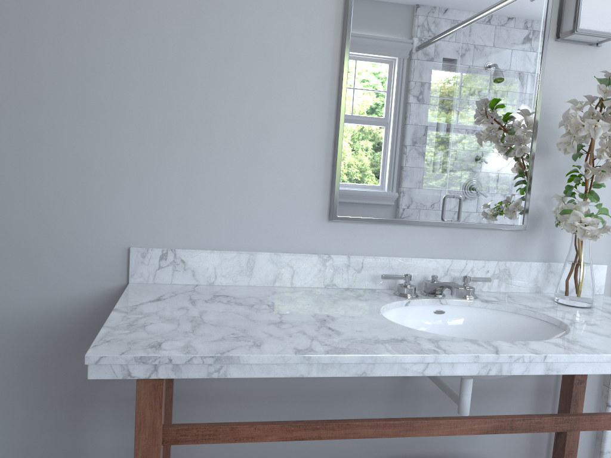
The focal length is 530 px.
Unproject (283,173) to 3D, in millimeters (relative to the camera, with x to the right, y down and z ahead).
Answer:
(-71, -176, 1672)

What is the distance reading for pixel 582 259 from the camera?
1691 millimetres

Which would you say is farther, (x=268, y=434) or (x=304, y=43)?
(x=304, y=43)

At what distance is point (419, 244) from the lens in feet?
5.87

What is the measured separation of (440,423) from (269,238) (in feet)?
2.49

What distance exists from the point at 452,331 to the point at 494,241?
0.38 metres

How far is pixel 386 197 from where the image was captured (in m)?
1.72

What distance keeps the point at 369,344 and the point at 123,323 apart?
559 millimetres

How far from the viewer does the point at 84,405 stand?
64.6 inches

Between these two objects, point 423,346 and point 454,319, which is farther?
point 454,319

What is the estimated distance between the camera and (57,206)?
5.11ft

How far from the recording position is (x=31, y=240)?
1554 mm

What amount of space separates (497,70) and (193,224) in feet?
3.63

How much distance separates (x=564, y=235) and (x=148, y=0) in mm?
1582

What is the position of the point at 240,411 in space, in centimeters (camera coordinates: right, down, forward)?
(-21, 60, 174)

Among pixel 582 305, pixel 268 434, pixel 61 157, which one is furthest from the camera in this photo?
pixel 582 305

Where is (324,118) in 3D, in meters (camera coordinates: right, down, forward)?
(0.06, -0.35, 1.68)

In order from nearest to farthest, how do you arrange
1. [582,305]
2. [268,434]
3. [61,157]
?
[268,434] < [61,157] < [582,305]

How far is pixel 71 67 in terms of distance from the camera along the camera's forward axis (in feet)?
4.99

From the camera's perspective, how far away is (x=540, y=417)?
1.27 meters

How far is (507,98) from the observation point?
1.76 metres

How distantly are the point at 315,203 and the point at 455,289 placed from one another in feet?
1.66

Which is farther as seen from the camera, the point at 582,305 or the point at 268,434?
the point at 582,305
